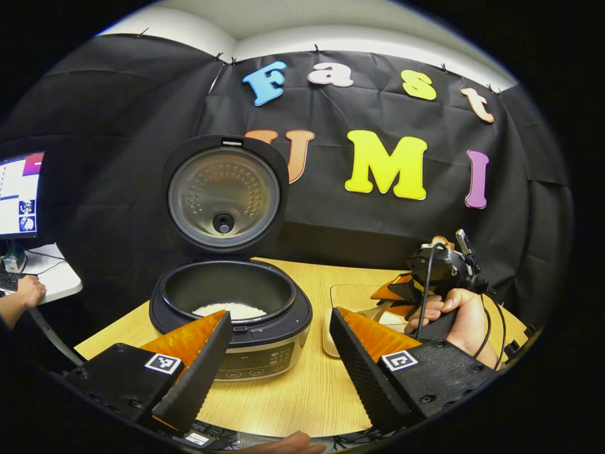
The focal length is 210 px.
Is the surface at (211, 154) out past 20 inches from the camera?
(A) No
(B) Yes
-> A
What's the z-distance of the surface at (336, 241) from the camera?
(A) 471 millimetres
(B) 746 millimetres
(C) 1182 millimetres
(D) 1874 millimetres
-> B
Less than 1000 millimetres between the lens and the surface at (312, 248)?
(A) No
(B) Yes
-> B
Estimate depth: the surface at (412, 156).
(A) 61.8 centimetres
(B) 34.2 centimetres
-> A
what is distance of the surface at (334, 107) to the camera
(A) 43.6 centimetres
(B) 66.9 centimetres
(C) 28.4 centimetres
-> B
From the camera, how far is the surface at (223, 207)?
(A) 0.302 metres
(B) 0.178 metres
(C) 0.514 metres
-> A
